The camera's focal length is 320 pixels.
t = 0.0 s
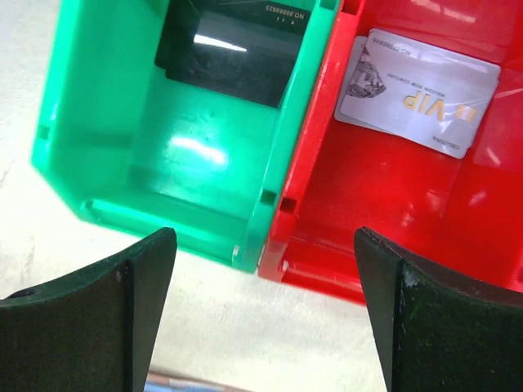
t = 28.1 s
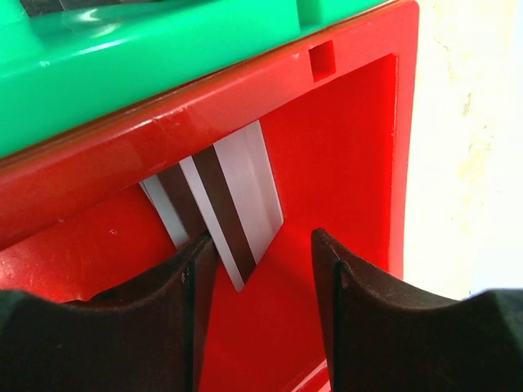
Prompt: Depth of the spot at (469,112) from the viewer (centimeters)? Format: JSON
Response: {"answer_cm": 29.5}

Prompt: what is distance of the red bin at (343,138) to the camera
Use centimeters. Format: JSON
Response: {"answer_cm": 10.8}

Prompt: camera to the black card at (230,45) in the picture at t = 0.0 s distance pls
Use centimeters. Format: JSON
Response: {"answer_cm": 20.9}

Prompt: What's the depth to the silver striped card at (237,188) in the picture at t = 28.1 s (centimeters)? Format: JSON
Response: {"answer_cm": 15.2}

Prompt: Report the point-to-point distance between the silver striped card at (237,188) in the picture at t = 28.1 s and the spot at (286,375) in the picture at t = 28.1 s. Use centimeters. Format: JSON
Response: {"answer_cm": 8.6}

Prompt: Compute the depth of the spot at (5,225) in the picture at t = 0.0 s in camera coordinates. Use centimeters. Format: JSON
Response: {"answer_cm": 24.4}

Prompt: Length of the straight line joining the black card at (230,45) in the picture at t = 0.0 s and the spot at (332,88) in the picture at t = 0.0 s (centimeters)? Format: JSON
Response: {"answer_cm": 10.3}

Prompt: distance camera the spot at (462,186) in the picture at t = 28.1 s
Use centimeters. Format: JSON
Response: {"answer_cm": 35.2}

